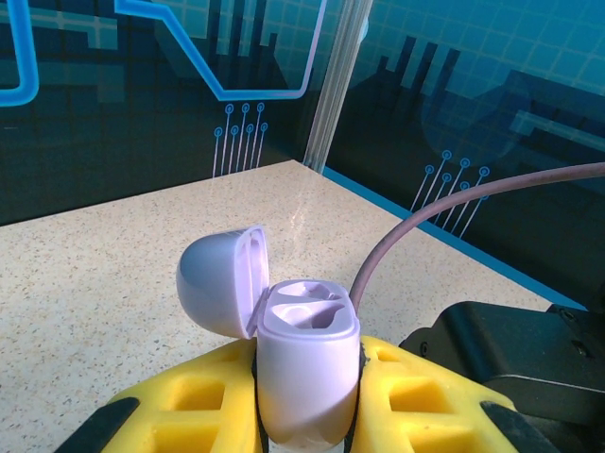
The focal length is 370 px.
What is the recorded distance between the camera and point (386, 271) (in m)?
0.546

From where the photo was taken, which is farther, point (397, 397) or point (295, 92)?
point (295, 92)

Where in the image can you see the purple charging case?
(306, 327)

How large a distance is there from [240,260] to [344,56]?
0.756 m

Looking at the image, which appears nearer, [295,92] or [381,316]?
[381,316]

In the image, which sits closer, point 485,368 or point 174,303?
point 485,368

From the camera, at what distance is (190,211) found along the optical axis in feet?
1.823

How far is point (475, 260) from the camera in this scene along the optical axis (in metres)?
0.637

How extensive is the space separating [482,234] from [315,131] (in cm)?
40.8

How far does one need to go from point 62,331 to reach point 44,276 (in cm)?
8.3

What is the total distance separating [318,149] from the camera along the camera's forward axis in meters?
0.842

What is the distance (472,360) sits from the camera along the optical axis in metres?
0.124

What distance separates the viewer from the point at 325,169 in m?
0.865

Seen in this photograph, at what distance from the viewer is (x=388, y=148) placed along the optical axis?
761mm

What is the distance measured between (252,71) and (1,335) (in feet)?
1.641

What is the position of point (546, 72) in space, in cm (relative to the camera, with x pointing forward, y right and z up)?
(55.9, 37.6, 23.7)

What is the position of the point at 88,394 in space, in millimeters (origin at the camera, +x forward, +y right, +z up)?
(296, -174, -138)

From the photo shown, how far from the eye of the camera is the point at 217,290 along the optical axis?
0.070 metres
